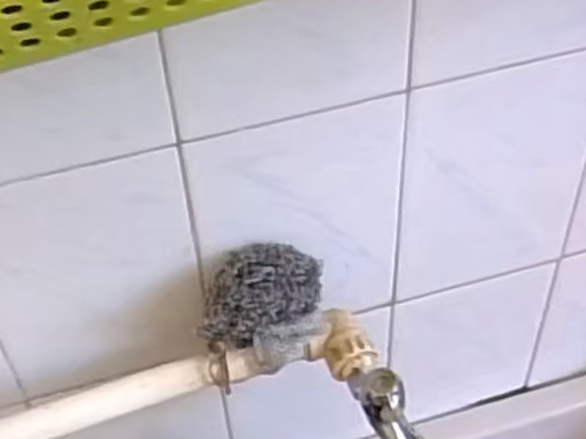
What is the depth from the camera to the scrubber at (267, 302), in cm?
54.9
